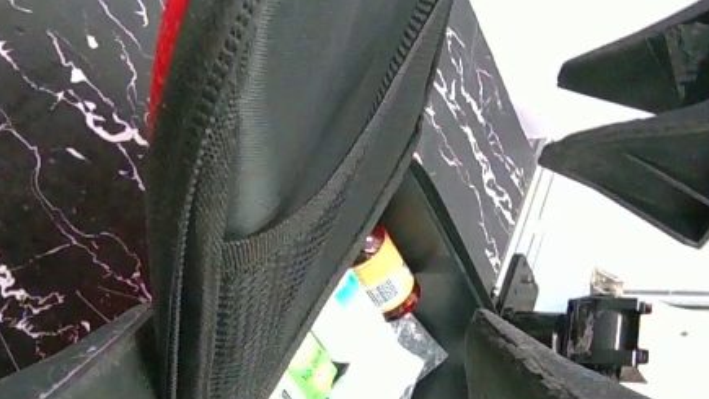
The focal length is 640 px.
Does the end effector have to travel left to line up with the brown bottle?
=> no
Would a 300 millimeters advance of the TCP along its approach vector fall short of the brown bottle?
=> no
